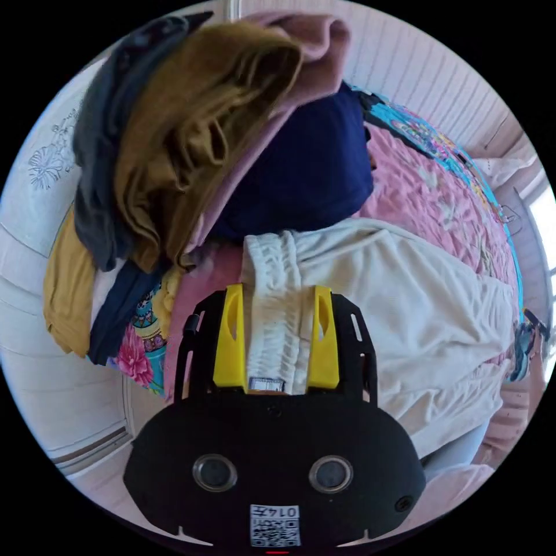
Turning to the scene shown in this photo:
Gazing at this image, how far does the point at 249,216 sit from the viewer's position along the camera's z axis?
161mm

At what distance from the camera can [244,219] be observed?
0.16 m

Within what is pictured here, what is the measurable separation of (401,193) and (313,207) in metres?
0.32

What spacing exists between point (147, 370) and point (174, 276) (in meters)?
0.17

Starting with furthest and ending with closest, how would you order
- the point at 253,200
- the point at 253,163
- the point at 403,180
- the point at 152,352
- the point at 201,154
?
the point at 403,180 → the point at 152,352 → the point at 253,200 → the point at 253,163 → the point at 201,154

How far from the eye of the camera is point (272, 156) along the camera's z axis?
11.6 cm

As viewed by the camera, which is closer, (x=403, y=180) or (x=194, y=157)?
(x=194, y=157)

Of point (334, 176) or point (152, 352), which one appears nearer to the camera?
point (334, 176)

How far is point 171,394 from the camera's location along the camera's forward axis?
0.605 feet

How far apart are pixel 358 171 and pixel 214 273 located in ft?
0.73

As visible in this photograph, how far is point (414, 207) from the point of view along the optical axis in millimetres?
279

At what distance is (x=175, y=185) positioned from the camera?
72 millimetres

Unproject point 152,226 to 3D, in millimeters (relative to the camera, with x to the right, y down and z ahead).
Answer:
(-111, -50, 110)

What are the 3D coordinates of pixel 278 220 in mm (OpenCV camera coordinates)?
(-3, -68, 168)

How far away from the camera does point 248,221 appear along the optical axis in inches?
6.55

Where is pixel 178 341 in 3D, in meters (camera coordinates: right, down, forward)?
(-0.149, 0.083, 0.201)

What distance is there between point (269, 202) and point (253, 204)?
16 millimetres

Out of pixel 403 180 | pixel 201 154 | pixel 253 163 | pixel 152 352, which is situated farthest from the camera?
pixel 403 180

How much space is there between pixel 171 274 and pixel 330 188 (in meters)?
0.25

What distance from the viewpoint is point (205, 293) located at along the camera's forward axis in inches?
8.34

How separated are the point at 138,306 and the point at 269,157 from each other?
11.76 inches

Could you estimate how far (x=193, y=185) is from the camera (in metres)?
0.08
